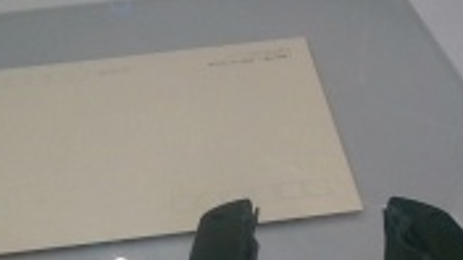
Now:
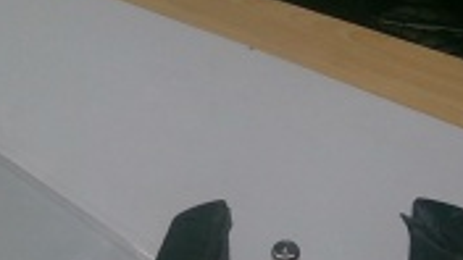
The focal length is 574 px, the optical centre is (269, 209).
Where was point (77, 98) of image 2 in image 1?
out of view
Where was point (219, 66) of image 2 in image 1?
out of view
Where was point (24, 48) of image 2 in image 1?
out of view
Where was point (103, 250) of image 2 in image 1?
[217, 15]
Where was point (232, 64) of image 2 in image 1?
out of view
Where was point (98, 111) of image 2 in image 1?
out of view
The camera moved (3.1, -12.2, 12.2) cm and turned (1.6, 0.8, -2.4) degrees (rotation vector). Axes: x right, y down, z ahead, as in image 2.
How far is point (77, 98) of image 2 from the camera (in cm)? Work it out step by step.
Same point in image 1: out of view, so can't triangulate
Estimated depth ≈ 29.1 cm
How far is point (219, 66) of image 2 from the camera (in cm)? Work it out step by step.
Same point in image 1: out of view, so can't triangulate
Estimated depth ≈ 31.4 cm
